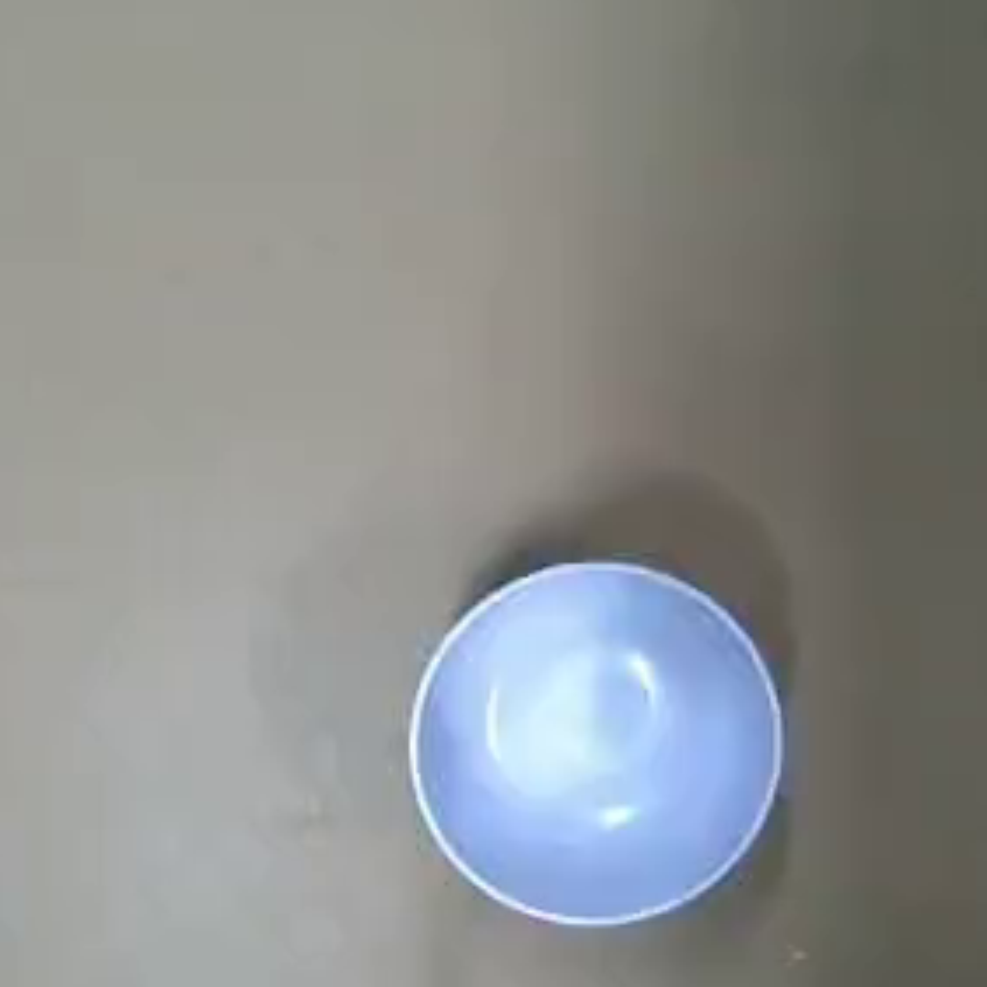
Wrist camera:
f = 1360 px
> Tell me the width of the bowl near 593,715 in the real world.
0.137 metres
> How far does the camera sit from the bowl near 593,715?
0.525 metres
